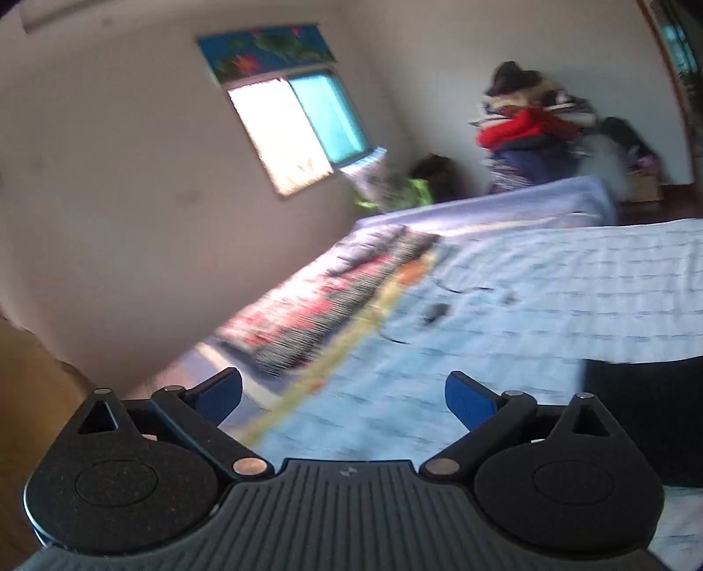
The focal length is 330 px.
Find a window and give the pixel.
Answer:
[298, 128]

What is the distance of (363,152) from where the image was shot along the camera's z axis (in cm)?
274.1

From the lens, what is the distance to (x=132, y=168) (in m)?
1.545

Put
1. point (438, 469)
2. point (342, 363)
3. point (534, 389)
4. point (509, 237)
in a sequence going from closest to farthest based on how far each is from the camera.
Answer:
1. point (438, 469)
2. point (534, 389)
3. point (342, 363)
4. point (509, 237)

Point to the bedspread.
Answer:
(549, 298)

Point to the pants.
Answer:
[645, 395]

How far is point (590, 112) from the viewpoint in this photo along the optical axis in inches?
59.45

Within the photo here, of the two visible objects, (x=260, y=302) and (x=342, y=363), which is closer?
(x=342, y=363)

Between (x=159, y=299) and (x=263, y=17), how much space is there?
2.416 metres

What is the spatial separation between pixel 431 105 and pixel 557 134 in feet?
4.719

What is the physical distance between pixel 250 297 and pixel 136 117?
143.8 cm

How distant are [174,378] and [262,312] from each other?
490 millimetres

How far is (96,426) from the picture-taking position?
0.067 meters

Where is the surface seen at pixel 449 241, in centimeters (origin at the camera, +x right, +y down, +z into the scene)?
(35.2, -18.0, 108.2)

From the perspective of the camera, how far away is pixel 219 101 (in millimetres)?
1853

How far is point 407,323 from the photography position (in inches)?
30.62

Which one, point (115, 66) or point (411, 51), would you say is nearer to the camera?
point (115, 66)

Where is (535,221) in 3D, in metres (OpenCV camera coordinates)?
(0.684, -0.261, 1.030)

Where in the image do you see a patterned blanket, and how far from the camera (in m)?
(333, 298), 1.179 m

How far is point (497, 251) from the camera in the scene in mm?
861

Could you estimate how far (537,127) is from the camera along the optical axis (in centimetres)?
154.2
